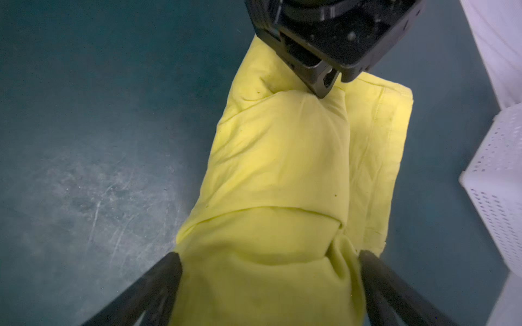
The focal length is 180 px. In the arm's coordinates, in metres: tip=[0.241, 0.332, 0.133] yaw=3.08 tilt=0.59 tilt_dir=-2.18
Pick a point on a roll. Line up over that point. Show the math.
Roll: pixel (282, 155)
Where the gripper would land: (272, 267)
Offset right in the picture ≈ 0.019 m
Offset up in the picture ≈ 0.056 m
Picture right, in the arm's axes = (cos(yaw), sin(yaw)) = (cos(3.08), sin(3.08)) = (-0.998, 0.062)
Picture up, in the arm's axes = (-sin(yaw), cos(yaw)) = (-0.062, -0.998)
Move = offset right × picture right + offset up × picture up = 0.019 × (-0.998, 0.062) + 0.056 × (-0.062, -0.998) = (-0.022, -0.055) m
Target = tip + move = (0.241, 0.332) + (-0.022, -0.055) = (0.219, 0.277) m
Length of the move = √((-0.022)² + (-0.055)²) = 0.059 m
Lined up to begin with (within 0.02 m)? 0.059 ≥ 0.02, so no
